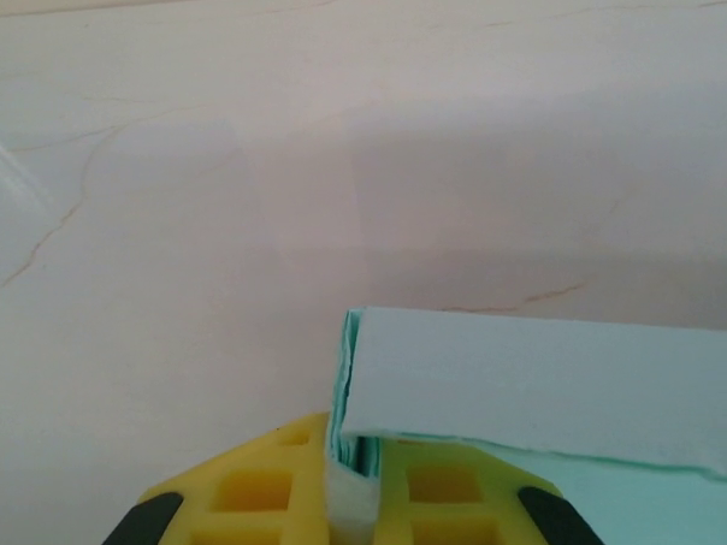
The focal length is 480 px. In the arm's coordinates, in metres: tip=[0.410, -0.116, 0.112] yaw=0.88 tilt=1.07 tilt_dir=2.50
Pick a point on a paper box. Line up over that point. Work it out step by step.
Paper box: at (535, 385)
Going straight down, the gripper lands at: (350, 440)
Offset right in the image ≈ 0.035 m
Offset up in the image ≈ 0.005 m
Image right, in the arm's axes = (cos(yaw), sin(yaw)) = (cos(0.88), sin(0.88)) = (0.637, 0.771)
Image up, in the arm's axes = (-sin(yaw), cos(yaw)) = (-0.771, 0.637)
Move = offset right × image right + offset up × image up = 0.035 × (0.637, 0.771) + 0.005 × (-0.771, 0.637) = (0.018, 0.030) m
Goal = tip + move = (0.410, -0.116) + (0.018, 0.030) = (0.428, -0.086) m
Distance to move = √(0.018² + 0.030²) = 0.035 m
Lined up before the move (within 0.02 m)? 0.035 ≥ 0.02, so no
